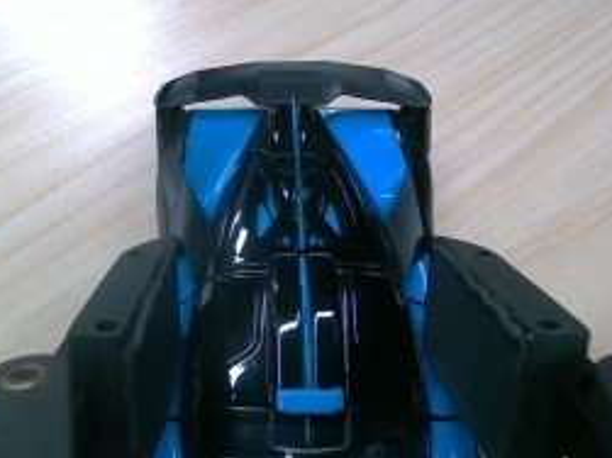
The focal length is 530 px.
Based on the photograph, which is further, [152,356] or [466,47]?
[466,47]

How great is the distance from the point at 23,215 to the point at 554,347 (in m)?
0.138

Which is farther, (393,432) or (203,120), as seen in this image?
(203,120)

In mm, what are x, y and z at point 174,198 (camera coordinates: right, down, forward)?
(-28, -6, 109)

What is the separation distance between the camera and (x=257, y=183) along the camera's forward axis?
10.4 centimetres

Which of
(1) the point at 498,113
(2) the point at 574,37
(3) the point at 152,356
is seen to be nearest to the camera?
(3) the point at 152,356

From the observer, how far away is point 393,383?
8.8cm

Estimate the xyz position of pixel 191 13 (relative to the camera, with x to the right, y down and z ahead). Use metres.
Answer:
(-0.045, -0.084, 0.205)

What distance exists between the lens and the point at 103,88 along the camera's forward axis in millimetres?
178

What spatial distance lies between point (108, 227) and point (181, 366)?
0.073 m

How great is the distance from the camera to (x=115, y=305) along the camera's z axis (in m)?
0.073

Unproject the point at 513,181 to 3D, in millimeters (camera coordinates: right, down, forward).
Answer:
(63, -14, 169)

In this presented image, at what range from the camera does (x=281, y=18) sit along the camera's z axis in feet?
0.678

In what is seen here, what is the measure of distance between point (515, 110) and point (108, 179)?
5.34 inches

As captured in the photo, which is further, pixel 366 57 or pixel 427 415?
pixel 366 57

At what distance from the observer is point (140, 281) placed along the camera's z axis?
0.264 feet

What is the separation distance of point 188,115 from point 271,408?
7.1cm

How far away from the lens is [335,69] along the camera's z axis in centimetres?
13.3

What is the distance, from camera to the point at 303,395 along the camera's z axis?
82 mm

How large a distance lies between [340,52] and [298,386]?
14.6 centimetres

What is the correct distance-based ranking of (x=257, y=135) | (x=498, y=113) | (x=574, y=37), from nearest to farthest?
(x=257, y=135)
(x=498, y=113)
(x=574, y=37)

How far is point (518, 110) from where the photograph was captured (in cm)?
18.7
